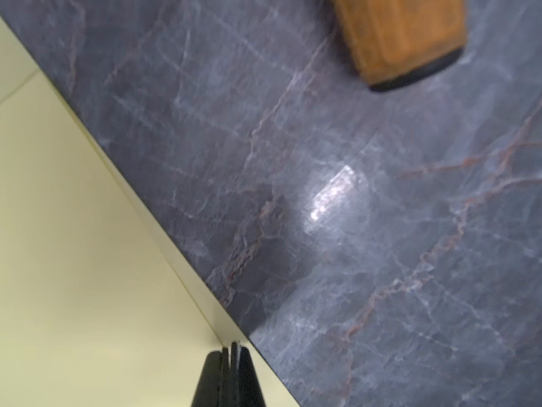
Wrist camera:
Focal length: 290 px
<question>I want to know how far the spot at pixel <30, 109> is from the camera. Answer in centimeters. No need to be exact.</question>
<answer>Its depth is about 7 centimeters.</answer>
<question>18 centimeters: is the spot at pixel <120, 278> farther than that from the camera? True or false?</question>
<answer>False</answer>
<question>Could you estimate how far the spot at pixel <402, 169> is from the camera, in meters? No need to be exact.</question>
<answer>0.09 meters or so.</answer>
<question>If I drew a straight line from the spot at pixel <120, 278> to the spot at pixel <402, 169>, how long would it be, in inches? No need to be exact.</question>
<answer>Estimated: 4 inches.</answer>
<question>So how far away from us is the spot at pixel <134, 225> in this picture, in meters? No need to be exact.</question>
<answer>Close to 0.09 meters.</answer>
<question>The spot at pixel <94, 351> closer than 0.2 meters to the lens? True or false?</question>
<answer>True</answer>
